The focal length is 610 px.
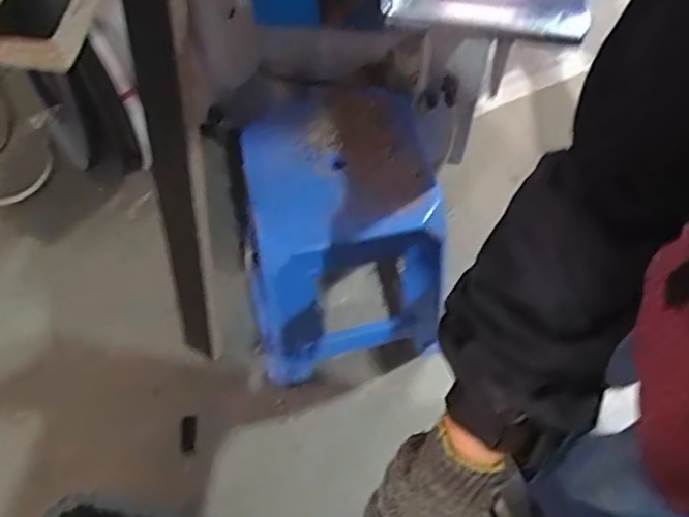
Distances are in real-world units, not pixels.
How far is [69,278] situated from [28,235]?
11.7 cm

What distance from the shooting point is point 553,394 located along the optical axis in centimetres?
37.7

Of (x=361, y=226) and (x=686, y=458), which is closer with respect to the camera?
(x=686, y=458)

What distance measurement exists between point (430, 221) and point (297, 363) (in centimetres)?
39.7

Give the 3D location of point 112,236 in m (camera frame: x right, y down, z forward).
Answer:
(-0.482, -0.046, 1.264)

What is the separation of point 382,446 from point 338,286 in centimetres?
31.7

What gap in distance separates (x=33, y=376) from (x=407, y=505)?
0.956 m

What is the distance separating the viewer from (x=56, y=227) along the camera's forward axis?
1.253 meters

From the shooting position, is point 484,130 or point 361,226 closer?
point 361,226

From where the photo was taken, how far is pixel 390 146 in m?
0.886

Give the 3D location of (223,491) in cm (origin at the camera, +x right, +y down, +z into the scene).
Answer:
(-19.7, 38.0, 99.3)

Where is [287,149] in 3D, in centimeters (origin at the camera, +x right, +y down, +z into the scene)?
(-8.3, -15.8, 88.2)

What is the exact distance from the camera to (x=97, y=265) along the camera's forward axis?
1.254m

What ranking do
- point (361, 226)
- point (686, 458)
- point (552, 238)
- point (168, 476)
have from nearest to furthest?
point (552, 238)
point (686, 458)
point (361, 226)
point (168, 476)

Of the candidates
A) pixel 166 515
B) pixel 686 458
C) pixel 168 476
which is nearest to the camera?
pixel 686 458

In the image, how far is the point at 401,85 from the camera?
1008mm

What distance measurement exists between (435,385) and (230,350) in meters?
0.388

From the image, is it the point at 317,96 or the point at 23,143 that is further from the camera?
the point at 23,143

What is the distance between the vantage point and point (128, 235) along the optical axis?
1270 mm

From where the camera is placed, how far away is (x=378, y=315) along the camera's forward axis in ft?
4.036

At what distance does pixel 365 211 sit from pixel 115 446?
1.974 feet

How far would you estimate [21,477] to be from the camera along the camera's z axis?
3.339 ft

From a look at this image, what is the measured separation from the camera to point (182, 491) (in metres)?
1.041
